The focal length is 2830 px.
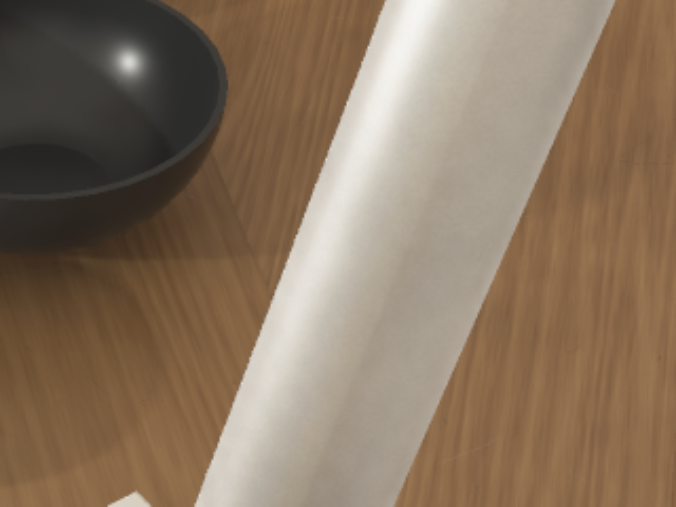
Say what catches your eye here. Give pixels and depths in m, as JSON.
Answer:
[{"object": "bowl", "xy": [32, 108], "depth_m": 1.064}]

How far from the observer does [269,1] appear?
114.5cm

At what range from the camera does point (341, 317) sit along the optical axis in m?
0.56

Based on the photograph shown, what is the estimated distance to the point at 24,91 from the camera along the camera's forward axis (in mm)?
1065

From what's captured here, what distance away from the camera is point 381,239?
1.785ft
